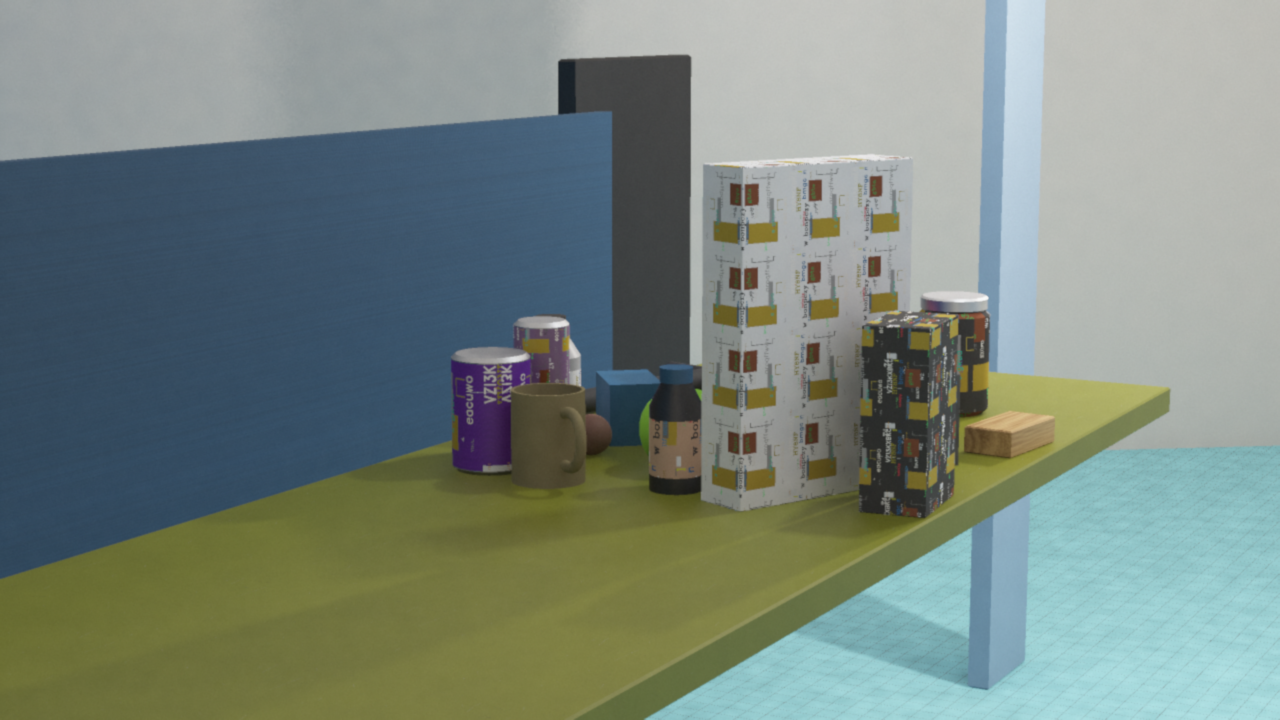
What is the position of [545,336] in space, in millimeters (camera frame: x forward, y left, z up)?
(2017, 89, 22)

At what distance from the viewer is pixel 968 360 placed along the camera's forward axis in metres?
2.25

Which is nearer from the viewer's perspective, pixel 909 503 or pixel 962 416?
pixel 909 503

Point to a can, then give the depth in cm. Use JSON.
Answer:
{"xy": [485, 407], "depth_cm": 196.8}

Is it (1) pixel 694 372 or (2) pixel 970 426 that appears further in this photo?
(1) pixel 694 372

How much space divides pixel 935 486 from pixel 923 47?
154.51 inches

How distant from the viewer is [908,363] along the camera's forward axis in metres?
1.80

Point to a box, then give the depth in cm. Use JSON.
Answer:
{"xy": [794, 318], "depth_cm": 184.8}

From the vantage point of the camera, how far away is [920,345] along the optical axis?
179.6 centimetres

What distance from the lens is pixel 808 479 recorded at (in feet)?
6.18

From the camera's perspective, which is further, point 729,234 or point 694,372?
point 694,372

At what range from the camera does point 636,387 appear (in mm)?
2109

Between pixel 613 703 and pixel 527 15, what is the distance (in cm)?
427.9

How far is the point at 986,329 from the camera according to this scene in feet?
7.41

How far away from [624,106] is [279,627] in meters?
2.21

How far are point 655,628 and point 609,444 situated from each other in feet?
2.07

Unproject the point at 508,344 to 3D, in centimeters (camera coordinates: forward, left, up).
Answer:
(259.4, 15.9, 1.9)

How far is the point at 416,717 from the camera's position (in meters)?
1.31

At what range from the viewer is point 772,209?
1.82 metres
